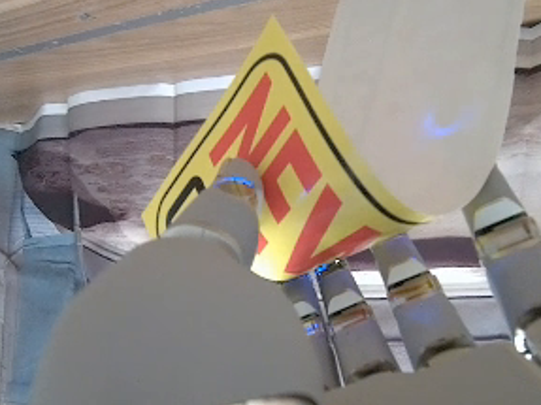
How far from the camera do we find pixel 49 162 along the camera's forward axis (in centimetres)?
77.2

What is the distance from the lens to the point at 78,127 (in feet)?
2.330

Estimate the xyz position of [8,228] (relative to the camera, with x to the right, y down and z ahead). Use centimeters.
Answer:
(-55.5, 5.6, 87.6)

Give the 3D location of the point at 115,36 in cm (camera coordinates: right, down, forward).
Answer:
(-17.8, -17.0, 50.9)

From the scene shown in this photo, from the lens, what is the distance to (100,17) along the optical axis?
1.526 feet

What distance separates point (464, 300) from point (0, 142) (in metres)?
0.906

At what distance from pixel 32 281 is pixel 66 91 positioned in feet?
1.180

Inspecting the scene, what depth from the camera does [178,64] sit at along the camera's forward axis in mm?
592

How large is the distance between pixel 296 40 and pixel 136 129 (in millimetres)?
286

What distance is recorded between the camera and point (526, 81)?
1.463ft

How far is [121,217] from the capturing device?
65.8cm

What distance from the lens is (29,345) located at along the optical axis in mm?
797

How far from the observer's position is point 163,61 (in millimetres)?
580

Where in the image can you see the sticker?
(287,174)

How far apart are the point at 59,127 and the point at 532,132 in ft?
2.347
